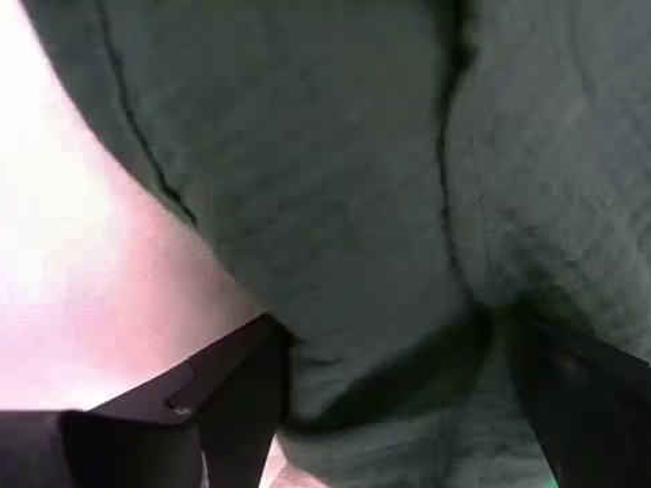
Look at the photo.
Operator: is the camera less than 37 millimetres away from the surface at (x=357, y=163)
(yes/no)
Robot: No.
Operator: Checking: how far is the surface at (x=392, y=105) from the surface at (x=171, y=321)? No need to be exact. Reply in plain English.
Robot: Somewhere around 72 millimetres.
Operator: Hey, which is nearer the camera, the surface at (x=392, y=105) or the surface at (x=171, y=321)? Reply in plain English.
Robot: The surface at (x=392, y=105) is nearer the lens.
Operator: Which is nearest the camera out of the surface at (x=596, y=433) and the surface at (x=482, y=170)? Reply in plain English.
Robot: Closer: the surface at (x=596, y=433)
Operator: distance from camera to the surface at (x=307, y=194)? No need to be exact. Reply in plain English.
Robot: Maybe 89 millimetres.
